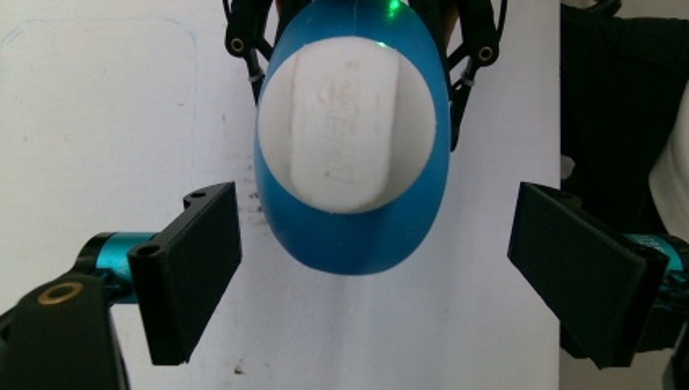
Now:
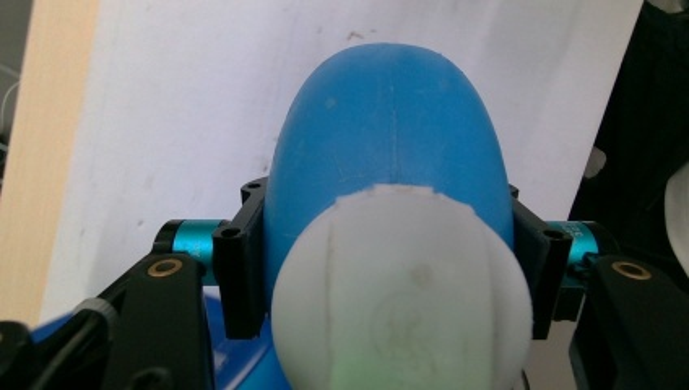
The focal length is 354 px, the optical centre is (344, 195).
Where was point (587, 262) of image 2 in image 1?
on the gripper
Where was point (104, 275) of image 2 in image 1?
out of view
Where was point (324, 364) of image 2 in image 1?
moved
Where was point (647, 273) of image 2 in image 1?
on the gripper
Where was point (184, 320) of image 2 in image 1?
on the gripper
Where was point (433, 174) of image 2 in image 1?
moved
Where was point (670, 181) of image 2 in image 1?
[650, 177]
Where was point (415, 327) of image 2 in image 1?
moved
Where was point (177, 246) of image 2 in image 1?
on the gripper
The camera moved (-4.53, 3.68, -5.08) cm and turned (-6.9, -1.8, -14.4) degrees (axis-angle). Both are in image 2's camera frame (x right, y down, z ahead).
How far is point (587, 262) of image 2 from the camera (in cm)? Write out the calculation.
Same point in image 1: it moves with the camera, so can't triangulate
Estimated depth ≈ 8.0 cm
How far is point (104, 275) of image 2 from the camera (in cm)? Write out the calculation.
Same point in image 1: out of view, so can't triangulate
Estimated depth ≈ 38.1 cm
